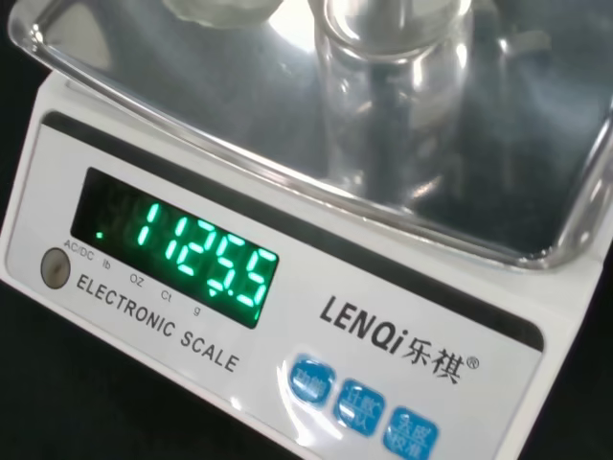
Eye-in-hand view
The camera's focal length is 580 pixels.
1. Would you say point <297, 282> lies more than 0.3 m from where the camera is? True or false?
False.
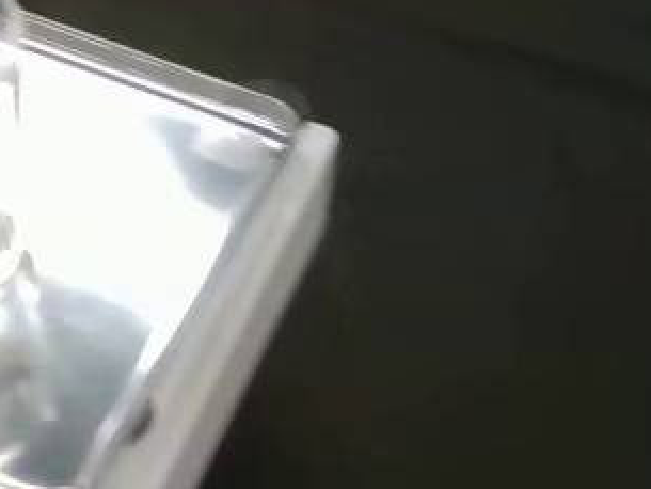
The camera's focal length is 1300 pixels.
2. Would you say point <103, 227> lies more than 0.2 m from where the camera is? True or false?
True.
